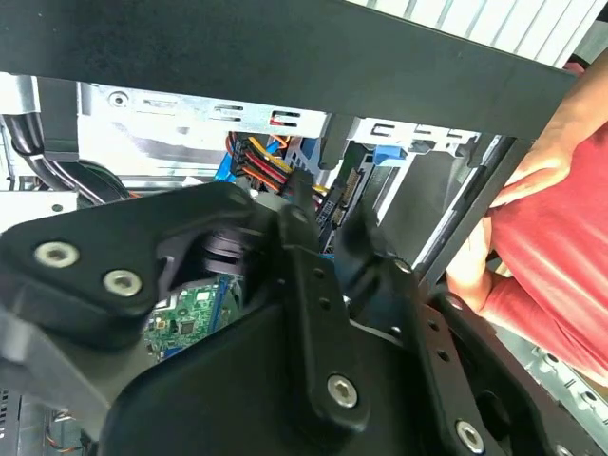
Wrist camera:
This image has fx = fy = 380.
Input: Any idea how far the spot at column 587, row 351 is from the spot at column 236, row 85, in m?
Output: About 0.744 meters
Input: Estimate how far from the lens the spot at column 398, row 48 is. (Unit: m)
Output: About 0.135 meters
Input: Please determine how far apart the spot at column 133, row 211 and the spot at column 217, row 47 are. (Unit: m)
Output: About 0.055 meters
